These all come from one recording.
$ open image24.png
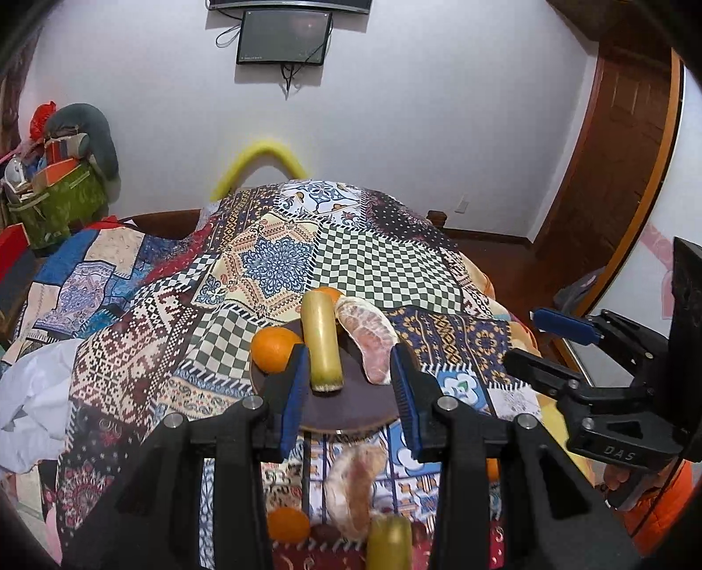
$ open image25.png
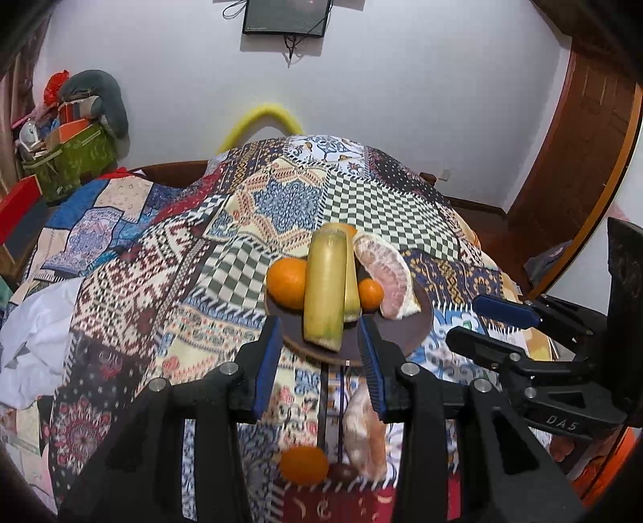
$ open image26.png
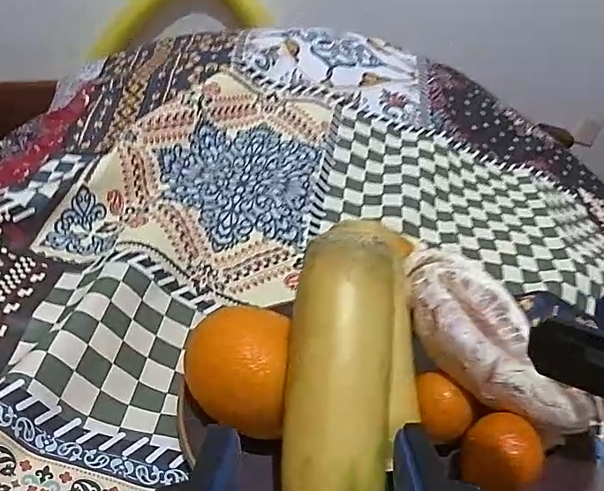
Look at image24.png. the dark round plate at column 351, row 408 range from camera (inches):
10.3
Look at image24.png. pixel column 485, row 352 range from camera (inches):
14.5
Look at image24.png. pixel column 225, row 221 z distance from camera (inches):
21.2
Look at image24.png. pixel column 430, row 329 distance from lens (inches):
15.0
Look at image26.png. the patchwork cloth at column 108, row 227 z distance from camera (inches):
12.8
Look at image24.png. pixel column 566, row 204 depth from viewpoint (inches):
60.2
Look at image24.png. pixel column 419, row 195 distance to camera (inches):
61.8
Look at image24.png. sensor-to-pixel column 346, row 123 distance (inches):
47.0
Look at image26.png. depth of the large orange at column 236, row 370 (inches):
8.0
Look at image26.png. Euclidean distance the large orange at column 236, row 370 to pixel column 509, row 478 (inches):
4.6
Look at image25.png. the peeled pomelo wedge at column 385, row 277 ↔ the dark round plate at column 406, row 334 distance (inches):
2.8
